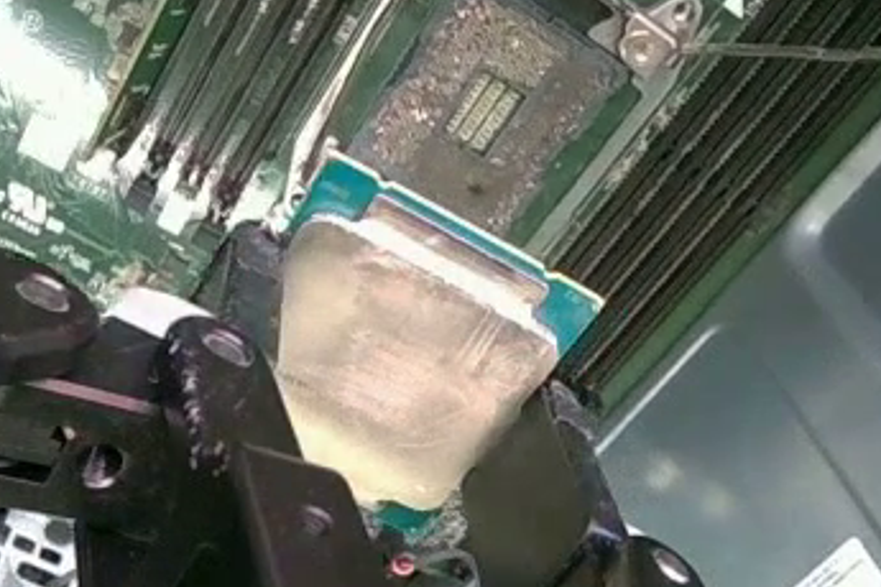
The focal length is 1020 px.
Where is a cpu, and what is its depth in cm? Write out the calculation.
Position in the image: (407, 356)
Edge pixels: (284, 253), (509, 422)
Apparent size = √((509 − 284)² + (422 − 253)²) = 281 px
Real size ≈ 4.3 cm
Distance = focal length × real size ÷ apparent size = 1020 × 4.3 ÷ 281 = 15.6 cm
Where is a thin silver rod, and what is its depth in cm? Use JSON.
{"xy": [805, 54], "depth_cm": 25.2}
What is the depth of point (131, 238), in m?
0.288
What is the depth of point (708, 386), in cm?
28.5
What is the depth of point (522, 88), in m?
0.260
